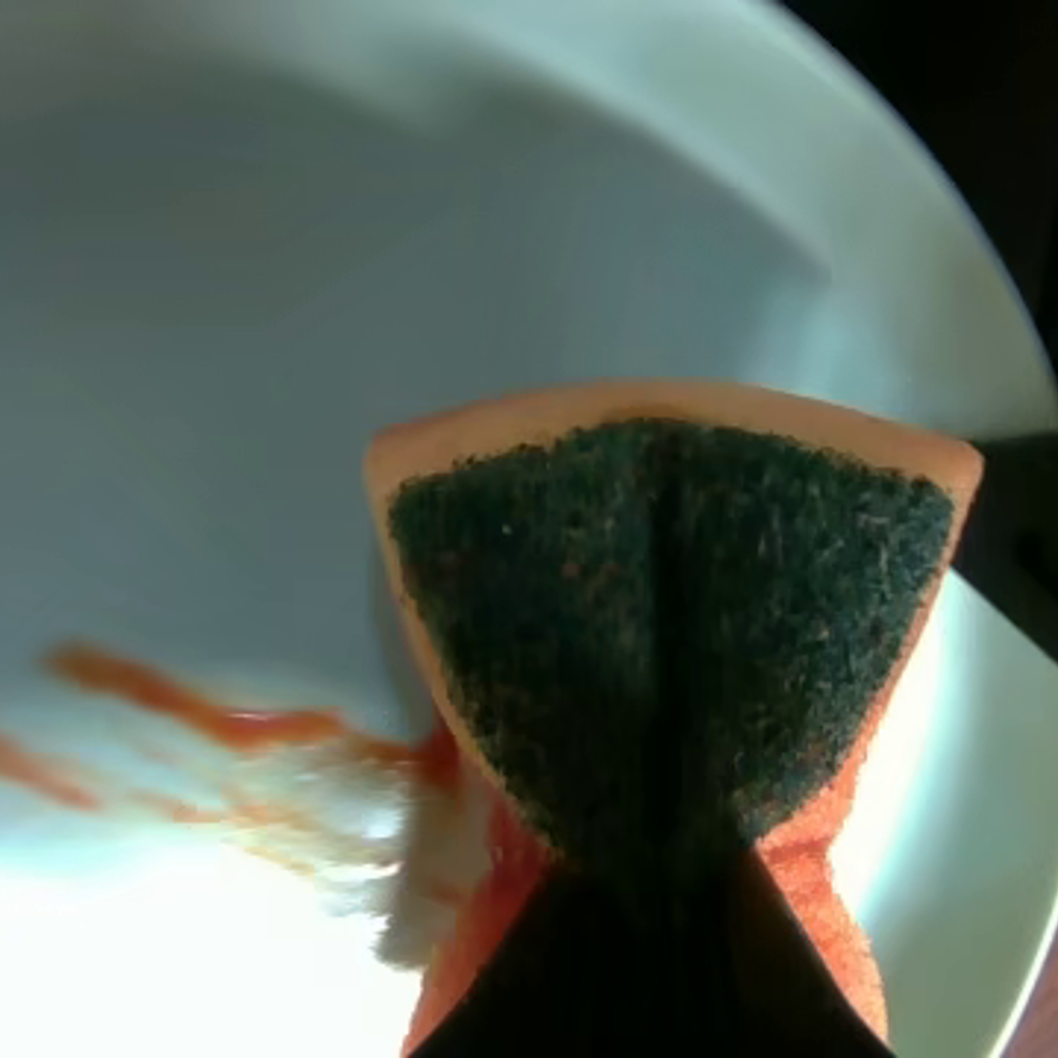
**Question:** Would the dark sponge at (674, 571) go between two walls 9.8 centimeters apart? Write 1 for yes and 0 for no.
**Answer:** 1

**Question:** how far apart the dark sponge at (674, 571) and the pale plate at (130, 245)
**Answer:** Estimated: 7.0 centimeters.

